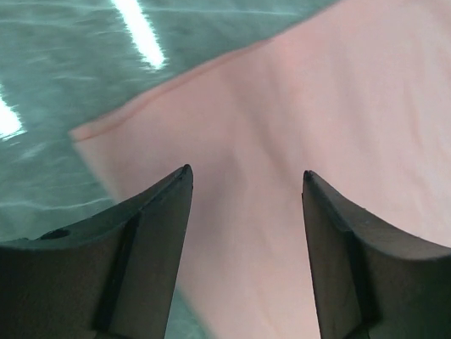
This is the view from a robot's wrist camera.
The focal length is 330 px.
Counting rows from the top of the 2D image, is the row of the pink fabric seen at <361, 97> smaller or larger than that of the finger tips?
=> smaller
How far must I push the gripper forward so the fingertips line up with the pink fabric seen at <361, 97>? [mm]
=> 108 mm
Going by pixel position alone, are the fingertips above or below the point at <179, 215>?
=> above
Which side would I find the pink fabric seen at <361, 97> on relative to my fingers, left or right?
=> right
